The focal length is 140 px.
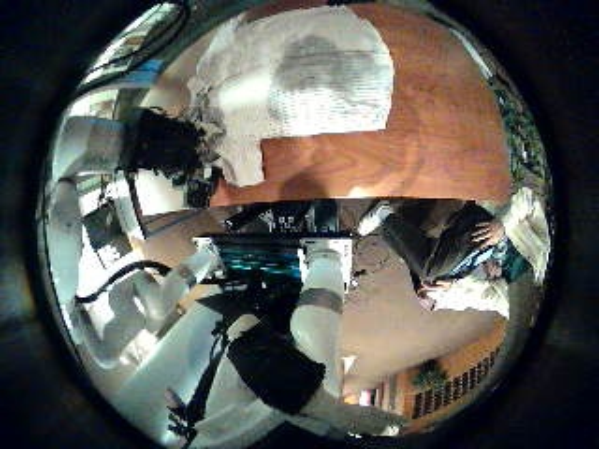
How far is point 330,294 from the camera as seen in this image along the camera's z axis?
0.238 metres

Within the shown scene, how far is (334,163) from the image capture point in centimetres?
23.2

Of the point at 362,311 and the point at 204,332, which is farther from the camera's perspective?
the point at 362,311

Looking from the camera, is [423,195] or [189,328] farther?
[189,328]

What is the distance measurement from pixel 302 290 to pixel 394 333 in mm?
2224

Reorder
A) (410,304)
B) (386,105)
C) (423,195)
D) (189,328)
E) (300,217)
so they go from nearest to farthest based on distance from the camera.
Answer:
(386,105), (423,195), (300,217), (189,328), (410,304)

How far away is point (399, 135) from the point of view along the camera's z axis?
179mm

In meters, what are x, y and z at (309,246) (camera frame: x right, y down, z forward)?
(0.038, 0.065, 0.364)

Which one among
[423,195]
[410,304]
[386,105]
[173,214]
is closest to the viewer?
[386,105]

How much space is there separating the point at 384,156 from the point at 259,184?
245 millimetres

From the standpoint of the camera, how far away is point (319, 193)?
0.853 ft

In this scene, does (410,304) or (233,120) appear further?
(410,304)

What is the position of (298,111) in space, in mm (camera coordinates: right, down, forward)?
(6, -183, 200)

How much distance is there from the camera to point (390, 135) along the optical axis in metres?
0.184

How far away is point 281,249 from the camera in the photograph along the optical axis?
403mm

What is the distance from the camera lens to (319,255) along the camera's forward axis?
356 mm

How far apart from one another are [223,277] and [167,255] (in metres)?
2.982

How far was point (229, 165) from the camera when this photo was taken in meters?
0.276

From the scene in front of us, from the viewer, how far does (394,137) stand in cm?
18.3

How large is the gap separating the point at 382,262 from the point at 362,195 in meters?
1.113

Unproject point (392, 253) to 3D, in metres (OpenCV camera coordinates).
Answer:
(0.800, 0.269, 1.011)

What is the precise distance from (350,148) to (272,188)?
0.546 ft

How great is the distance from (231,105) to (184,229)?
2073 mm
